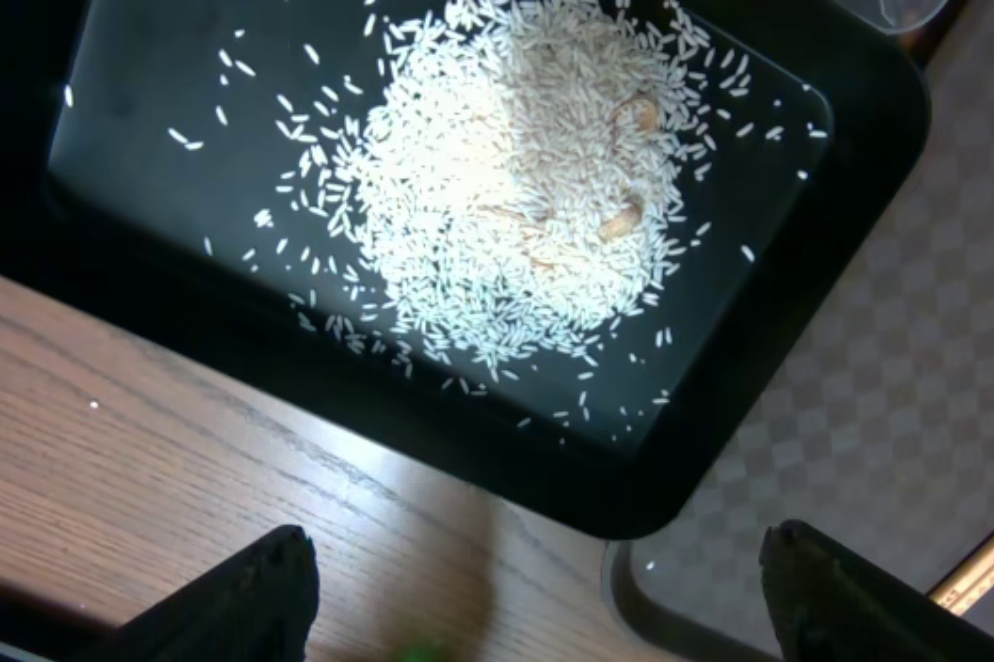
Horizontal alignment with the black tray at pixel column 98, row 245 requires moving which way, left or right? Left, no doubt.
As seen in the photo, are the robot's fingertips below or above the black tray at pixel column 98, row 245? The robot's fingertips appear below the black tray at pixel column 98, row 245 in the photo.
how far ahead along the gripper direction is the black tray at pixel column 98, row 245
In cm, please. Estimated 15 centimeters.
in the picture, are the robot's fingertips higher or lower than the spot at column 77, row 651 The robot's fingertips are higher in the picture.
